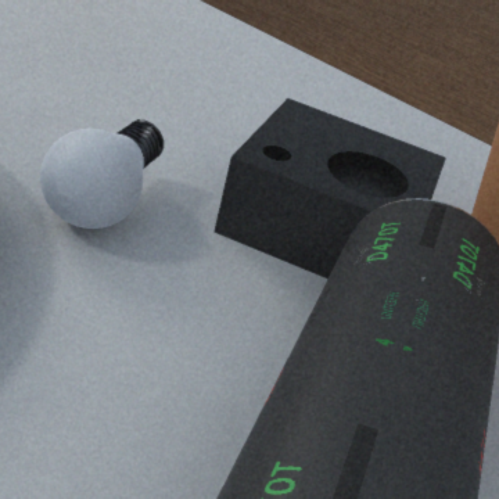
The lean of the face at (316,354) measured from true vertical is 43 degrees.
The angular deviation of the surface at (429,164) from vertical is 90 degrees.
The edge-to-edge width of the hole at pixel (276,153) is 0.01 metres.
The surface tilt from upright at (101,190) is 21 degrees.
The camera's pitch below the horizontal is 36 degrees.
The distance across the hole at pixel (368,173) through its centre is 0.03 metres.
